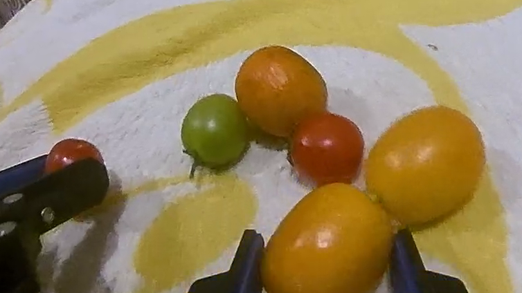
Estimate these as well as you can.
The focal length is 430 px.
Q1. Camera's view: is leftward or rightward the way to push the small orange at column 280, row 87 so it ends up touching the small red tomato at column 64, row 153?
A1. leftward

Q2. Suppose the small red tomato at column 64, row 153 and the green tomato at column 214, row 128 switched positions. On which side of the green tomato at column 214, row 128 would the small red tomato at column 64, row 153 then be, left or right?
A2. right

